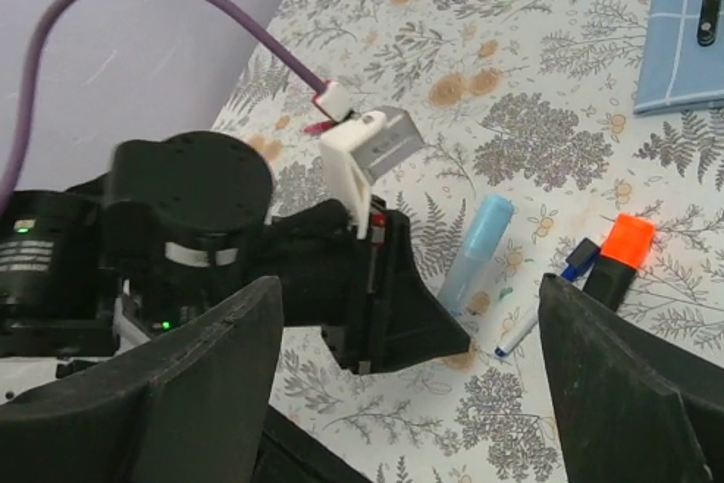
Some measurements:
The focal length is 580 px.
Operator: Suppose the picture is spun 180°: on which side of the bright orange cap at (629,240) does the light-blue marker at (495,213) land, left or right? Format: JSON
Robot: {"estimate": "right"}
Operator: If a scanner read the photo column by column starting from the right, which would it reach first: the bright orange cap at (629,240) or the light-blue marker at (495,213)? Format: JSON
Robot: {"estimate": "the bright orange cap"}
